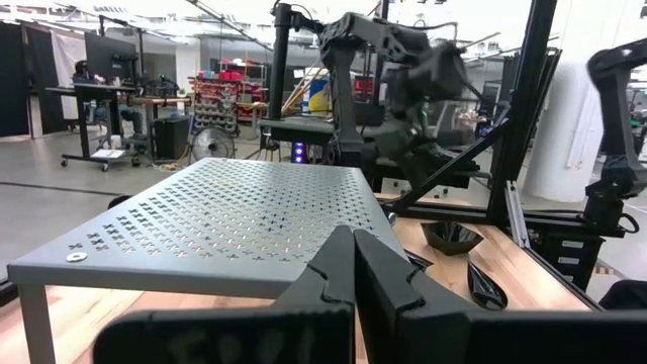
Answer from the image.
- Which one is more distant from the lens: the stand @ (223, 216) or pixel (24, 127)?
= pixel (24, 127)
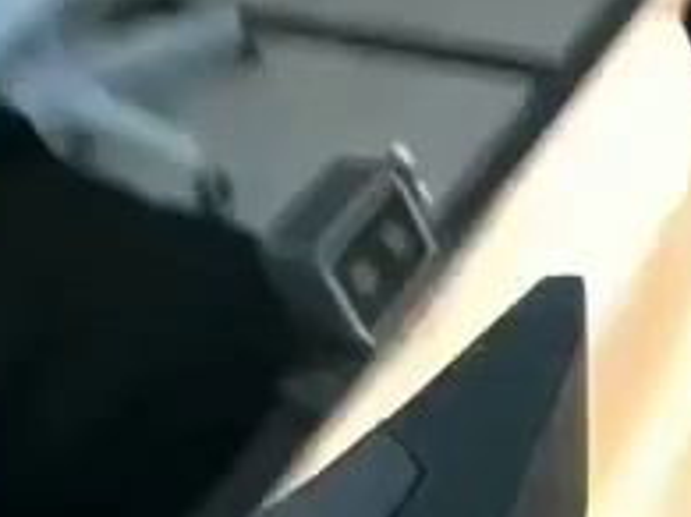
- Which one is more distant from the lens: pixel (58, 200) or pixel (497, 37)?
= pixel (497, 37)
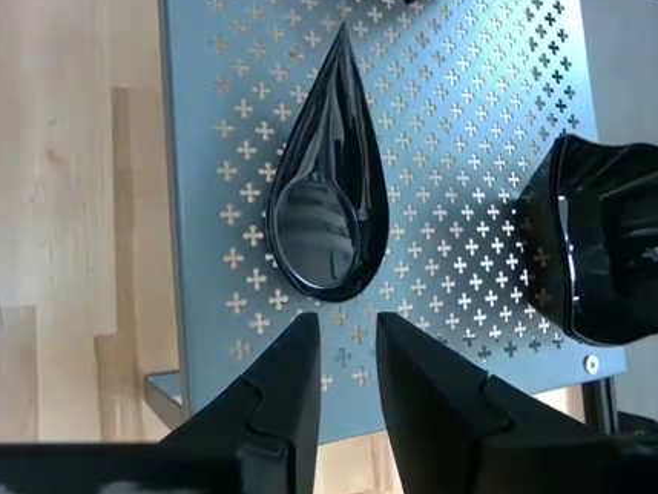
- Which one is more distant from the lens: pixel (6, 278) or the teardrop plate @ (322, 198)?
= pixel (6, 278)
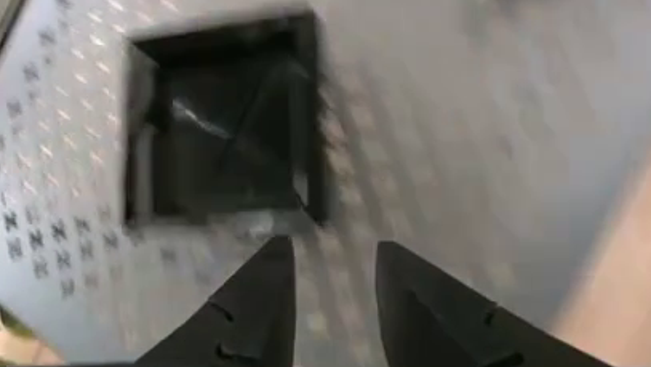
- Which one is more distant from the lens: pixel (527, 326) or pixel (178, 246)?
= pixel (178, 246)
